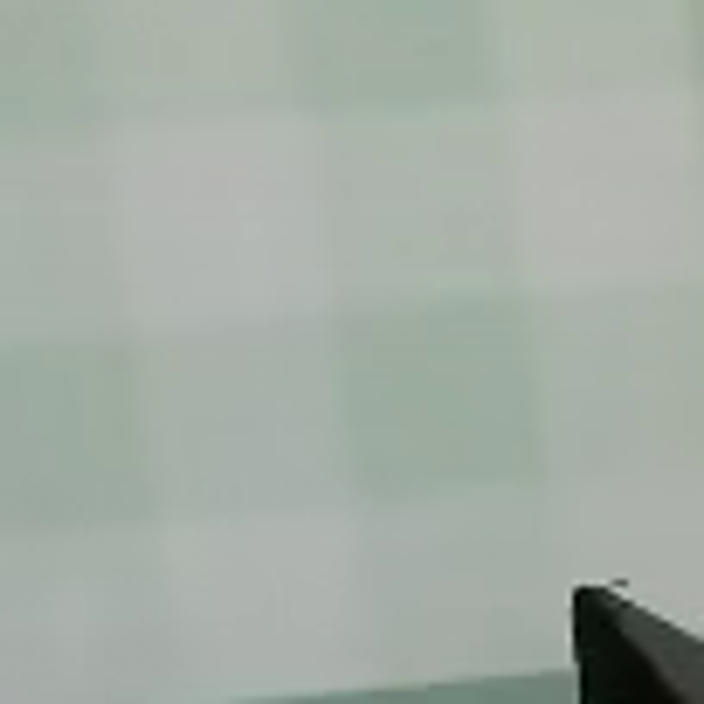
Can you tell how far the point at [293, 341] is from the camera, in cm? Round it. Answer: I'd estimate 33 cm.
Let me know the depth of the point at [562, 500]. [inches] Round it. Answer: Depth: 13 in.
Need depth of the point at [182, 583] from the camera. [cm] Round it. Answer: Its depth is about 33 cm.
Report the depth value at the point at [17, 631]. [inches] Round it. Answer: The depth is 13 in.
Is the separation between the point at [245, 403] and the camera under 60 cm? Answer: yes
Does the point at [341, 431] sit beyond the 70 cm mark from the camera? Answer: no
